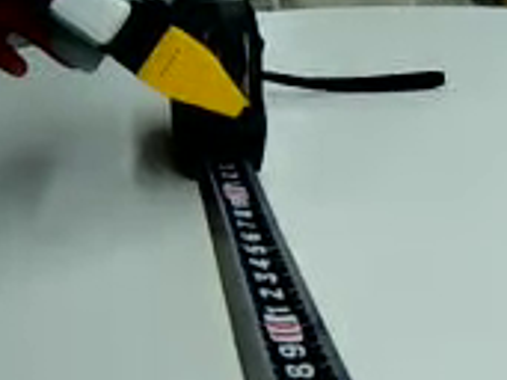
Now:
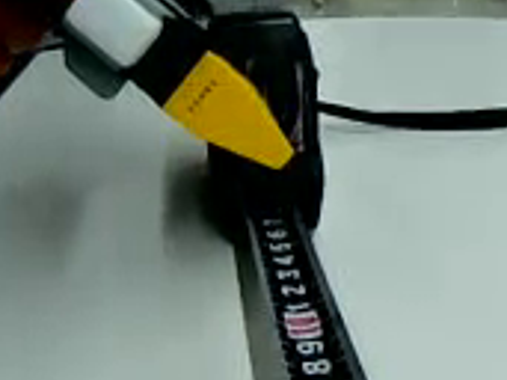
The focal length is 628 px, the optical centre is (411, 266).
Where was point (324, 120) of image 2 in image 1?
[277, 87]
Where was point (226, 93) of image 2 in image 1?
[189, 59]
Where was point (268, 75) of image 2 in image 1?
[221, 43]
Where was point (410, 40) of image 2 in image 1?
[356, 29]
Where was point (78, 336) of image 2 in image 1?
[63, 262]
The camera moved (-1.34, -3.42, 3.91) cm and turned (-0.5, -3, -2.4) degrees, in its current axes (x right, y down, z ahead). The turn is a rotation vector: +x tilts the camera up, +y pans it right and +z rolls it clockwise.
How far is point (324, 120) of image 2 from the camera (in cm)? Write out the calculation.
In image 1: (277, 87)
Lens distortion: too large to triangulate
Depth by eye ≈ 37.5 cm
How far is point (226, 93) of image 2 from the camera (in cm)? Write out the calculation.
In image 1: (189, 59)
Lens distortion: too large to triangulate
Depth by eye ≈ 22.0 cm
